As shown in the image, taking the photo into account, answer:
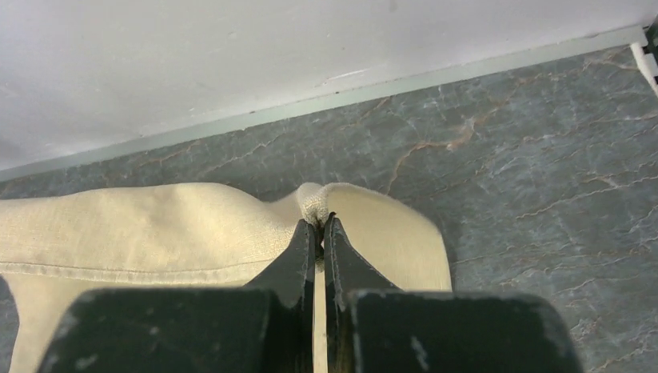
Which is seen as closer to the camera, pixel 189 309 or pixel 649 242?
pixel 189 309

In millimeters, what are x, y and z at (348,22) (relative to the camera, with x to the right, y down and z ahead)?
(17, -138, 290)

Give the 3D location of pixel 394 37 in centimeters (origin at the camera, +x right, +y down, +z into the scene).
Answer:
(5.8, -13.2, 30.5)

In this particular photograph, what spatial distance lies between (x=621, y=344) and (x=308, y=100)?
0.32m

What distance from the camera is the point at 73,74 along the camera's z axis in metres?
0.35

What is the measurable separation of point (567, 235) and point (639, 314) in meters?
0.06

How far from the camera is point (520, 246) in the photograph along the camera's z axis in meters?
0.26

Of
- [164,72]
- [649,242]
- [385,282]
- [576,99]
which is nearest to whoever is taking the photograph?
[385,282]

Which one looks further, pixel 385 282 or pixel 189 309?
pixel 385 282

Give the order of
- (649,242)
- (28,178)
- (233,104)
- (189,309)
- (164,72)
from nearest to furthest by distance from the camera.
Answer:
(189,309) → (649,242) → (164,72) → (233,104) → (28,178)

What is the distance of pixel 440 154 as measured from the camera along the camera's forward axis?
30.4 centimetres

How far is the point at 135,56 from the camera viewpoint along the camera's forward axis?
12.77 inches

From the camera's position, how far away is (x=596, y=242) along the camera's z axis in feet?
0.81

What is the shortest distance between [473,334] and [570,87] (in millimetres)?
327

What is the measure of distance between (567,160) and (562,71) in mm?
81

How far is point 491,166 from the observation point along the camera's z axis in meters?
0.29

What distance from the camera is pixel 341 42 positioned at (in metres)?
0.31

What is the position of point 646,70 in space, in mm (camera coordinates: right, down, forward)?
(248, -91, 271)

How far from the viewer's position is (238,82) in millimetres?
361

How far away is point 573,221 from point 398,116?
165mm

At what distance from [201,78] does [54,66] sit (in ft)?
0.46

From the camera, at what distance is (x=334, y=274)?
0.09 metres

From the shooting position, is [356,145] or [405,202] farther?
[356,145]
